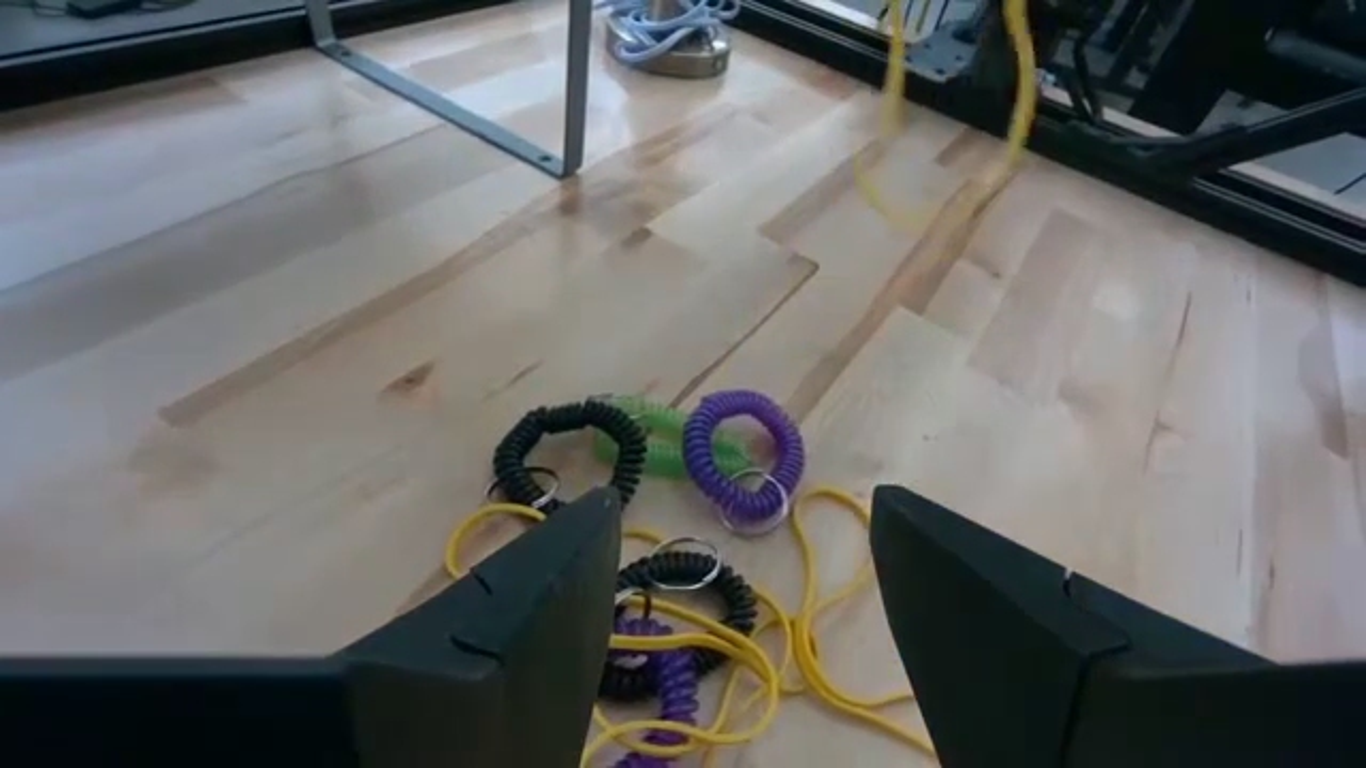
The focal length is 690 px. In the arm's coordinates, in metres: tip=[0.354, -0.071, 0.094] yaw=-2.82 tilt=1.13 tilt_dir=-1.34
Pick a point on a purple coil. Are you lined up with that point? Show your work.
Purple coil: pixel (745, 446)
Spot straight below the gripper: (653, 726)
Offset right in the picture ≈ 0.032 m
Offset up in the picture ≈ 0.105 m
Picture right, in the arm's axes = (cos(yaw), sin(yaw)) = (cos(-2.82), sin(-2.82)) = (-0.949, -0.316)
Picture up, in the arm's axes = (-sin(yaw), cos(yaw)) = (0.316, -0.949)
Move = offset right × picture right + offset up × picture up = 0.032 × (-0.949, -0.316) + 0.105 × (0.316, -0.949) = (0.003, -0.110) m
New position = tip + move = (0.354, -0.071) + (0.003, -0.110) = (0.357, -0.181) m
Length of the move = √(0.003² + (-0.110)²) = 0.110 m
Lined up (within 0.02 m)? 0.110 ≥ 0.02, so no
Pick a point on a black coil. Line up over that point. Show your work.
Black coil: pixel (566, 440)
Spot straight below the gripper: (653, 726)
Offset right in the picture ≈ -0.034 m
Offset up in the picture ≈ 0.102 m
Picture right, in the arm's axes = (cos(yaw), sin(yaw)) = (cos(-2.82), sin(-2.82)) = (-0.949, -0.316)
Picture up, in the arm's axes = (-sin(yaw), cos(yaw)) = (0.316, -0.949)
Move = offset right × picture right + offset up × picture up = -0.034 × (-0.949, -0.316) + 0.102 × (0.316, -0.949) = (0.064, -0.086) m
New position = tip + move = (0.354, -0.071) + (0.064, -0.086) = (0.418, -0.157) m
Length of the move = √(0.064² + (-0.086)²) = 0.107 m
Lined up before the move (within 0.02 m)? 0.107 ≥ 0.02, so no
